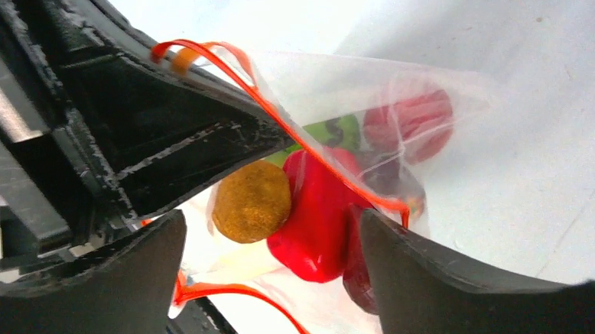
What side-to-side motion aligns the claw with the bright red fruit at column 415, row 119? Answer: Roughly 14.6 cm to the right for the bright red fruit at column 415, row 119.
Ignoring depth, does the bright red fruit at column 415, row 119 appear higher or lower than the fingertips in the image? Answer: In the image, the bright red fruit at column 415, row 119 appears higher than the fingertips.
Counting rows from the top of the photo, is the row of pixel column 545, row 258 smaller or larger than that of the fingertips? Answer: The row number is larger for pixel column 545, row 258.
